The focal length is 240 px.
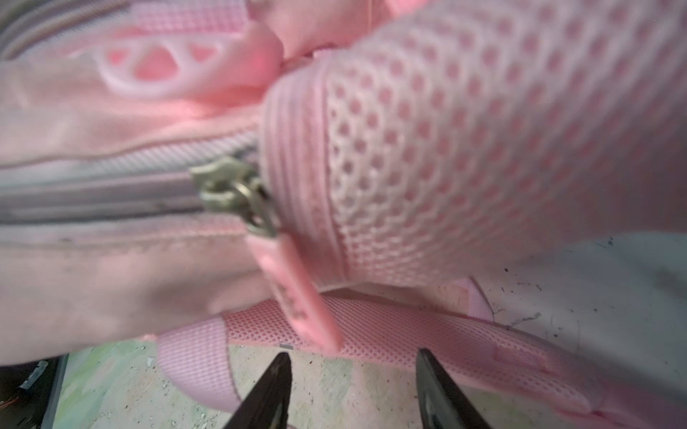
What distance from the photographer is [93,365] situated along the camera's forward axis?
349mm

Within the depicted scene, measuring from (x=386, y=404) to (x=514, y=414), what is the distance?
8.7cm

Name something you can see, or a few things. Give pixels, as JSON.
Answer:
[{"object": "mesh side pocket", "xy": [464, 129]}, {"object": "metal slider", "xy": [238, 197]}, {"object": "mesh strap", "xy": [390, 326]}]

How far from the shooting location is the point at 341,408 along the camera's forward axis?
7.80 inches

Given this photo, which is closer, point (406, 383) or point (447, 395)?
point (447, 395)

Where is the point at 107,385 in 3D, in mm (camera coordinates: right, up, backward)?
(-314, -195, -312)

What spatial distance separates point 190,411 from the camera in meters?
0.245

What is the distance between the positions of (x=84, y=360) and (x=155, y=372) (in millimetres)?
176

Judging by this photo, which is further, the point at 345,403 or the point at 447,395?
the point at 345,403

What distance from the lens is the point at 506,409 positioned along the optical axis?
16.2 cm

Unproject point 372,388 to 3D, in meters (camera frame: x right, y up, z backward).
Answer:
(0.019, -0.127, -0.199)

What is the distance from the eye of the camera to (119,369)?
0.323 m

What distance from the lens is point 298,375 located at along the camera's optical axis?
228mm

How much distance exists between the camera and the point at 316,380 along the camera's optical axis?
8.64 inches

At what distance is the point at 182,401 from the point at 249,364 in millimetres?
79

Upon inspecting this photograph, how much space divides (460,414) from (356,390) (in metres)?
0.164

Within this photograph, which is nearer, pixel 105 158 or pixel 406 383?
pixel 105 158

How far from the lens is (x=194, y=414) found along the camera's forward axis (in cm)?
24.2
